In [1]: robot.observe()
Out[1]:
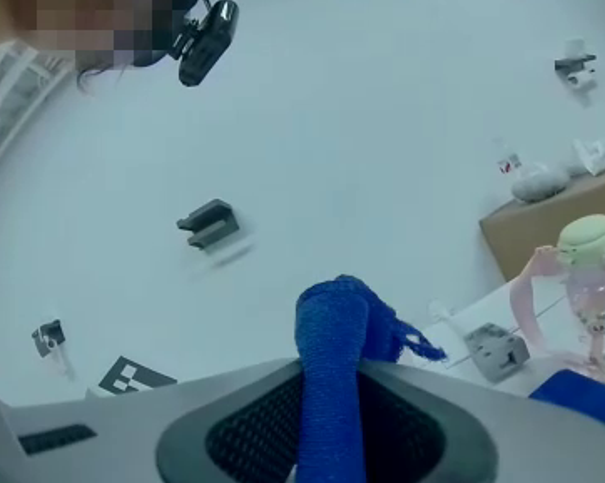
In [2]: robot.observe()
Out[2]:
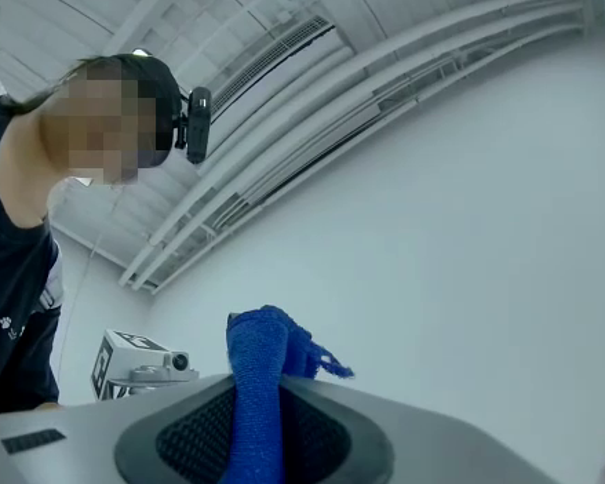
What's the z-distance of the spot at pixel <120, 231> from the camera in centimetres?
I'd say 185.7cm.
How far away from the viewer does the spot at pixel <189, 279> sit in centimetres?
Roughly 185.9cm.
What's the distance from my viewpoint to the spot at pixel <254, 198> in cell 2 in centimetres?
Around 171.9cm.
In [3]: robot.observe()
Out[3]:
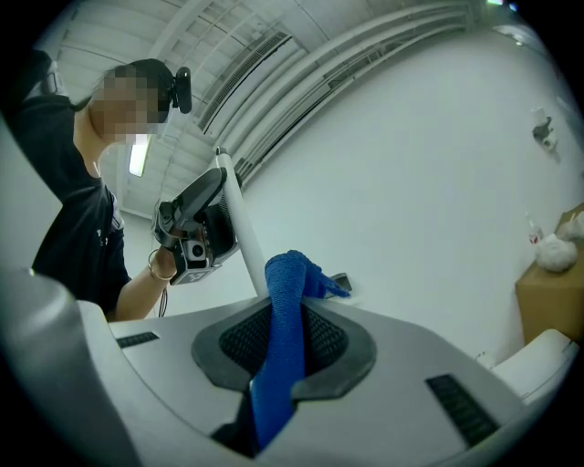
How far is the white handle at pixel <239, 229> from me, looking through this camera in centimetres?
The camera is 14.4cm from the white handle at pixel <239, 229>.
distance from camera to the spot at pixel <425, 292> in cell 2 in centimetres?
The depth is 71.9cm.
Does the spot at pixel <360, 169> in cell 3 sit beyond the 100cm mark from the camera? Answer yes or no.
no
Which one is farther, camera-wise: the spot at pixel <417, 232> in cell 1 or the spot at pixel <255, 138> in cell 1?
It would be the spot at pixel <255, 138> in cell 1.
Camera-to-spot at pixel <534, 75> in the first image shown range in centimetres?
I'd say 70.9cm.
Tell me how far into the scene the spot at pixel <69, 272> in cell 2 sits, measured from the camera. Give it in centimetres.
About 142.7cm.
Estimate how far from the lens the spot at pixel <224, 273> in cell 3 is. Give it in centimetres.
Around 162.4cm.
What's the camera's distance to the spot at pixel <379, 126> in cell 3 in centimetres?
74.6cm, roughly.
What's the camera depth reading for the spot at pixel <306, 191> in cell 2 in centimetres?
About 153.6cm.
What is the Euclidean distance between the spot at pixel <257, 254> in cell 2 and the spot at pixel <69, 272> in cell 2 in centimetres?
Just about 225.2cm.
